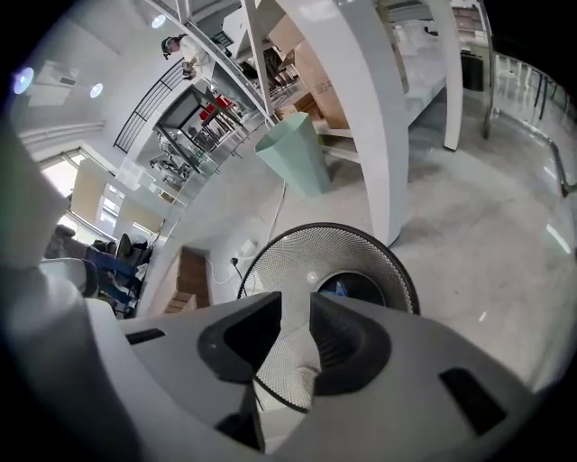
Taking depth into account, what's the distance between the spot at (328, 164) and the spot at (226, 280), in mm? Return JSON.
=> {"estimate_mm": 781}
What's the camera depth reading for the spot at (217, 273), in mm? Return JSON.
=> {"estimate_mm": 714}
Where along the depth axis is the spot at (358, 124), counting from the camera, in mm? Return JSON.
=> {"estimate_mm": 120}
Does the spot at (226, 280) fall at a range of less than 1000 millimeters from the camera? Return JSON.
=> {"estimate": true}
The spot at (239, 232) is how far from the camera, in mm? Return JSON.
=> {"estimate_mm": 772}
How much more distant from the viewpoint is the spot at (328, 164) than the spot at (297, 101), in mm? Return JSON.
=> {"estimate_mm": 183}
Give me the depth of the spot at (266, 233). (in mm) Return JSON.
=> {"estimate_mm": 639}
